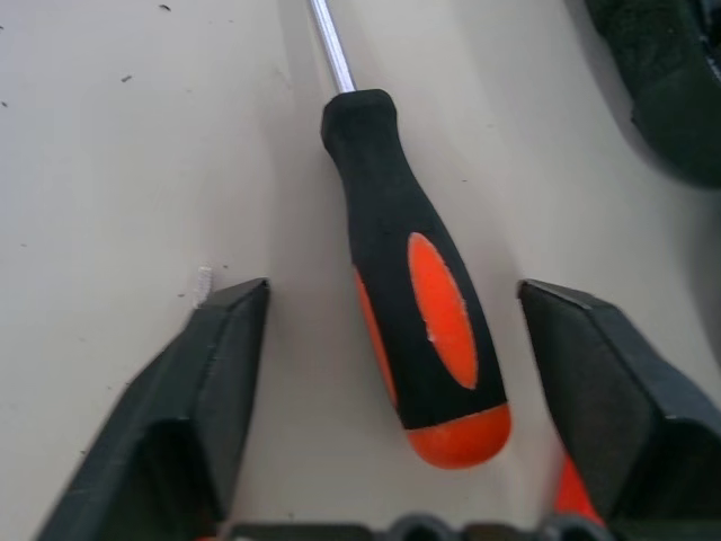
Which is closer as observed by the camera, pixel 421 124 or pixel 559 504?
pixel 559 504

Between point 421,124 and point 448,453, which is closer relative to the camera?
point 448,453

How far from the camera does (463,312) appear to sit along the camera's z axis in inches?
3.46

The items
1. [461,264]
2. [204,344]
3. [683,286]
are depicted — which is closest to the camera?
[204,344]

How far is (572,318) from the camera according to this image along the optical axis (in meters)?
0.08

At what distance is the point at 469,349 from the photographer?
0.09 meters

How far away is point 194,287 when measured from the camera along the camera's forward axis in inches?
4.05

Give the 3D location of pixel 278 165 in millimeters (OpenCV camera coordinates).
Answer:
(-21, -27, 113)

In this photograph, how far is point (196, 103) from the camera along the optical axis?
11.5 cm

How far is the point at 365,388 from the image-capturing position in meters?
0.10

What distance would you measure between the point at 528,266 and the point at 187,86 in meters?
0.10

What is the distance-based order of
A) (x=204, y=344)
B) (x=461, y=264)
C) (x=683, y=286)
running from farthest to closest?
(x=683, y=286), (x=461, y=264), (x=204, y=344)

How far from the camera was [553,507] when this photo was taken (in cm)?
9.9

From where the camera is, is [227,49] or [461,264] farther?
[227,49]

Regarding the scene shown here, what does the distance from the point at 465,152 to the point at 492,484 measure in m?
0.08

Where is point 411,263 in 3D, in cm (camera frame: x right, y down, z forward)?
(1.0, -0.2, 9.0)

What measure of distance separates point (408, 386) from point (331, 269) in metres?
0.04

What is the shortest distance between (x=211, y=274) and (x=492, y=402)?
68 millimetres

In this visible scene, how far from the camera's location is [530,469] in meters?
0.10

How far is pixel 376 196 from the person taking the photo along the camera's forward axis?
0.317ft

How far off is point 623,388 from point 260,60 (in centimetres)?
11.4

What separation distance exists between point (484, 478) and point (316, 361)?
47 millimetres

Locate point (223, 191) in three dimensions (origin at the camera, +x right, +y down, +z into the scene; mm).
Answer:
(-34, -20, 110)
